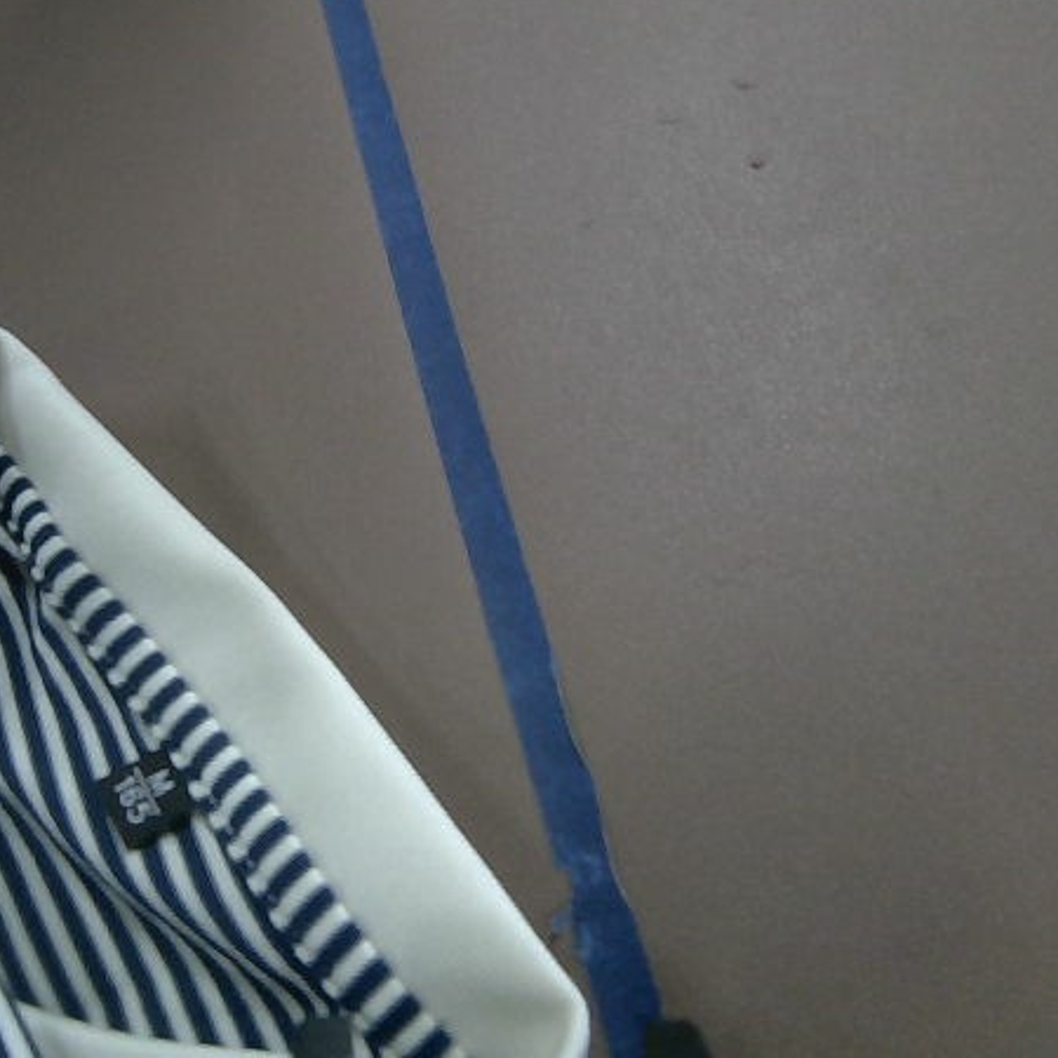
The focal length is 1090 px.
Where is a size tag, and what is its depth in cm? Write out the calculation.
Pixel: (149, 800)
Edges: (111, 818), (181, 780)
Span in the image = √((181 − 111)² + (818 − 780)²) = 80 px
True span ≈ 1.4 cm
Depth = focal length × true span ÷ span in the image = 1090 × 1.4 ÷ 80 = 19.1 cm
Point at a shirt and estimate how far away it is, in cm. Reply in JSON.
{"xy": [12, 781], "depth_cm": 19.2}
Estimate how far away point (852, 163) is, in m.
0.224
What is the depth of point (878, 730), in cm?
18.0
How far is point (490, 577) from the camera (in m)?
0.202
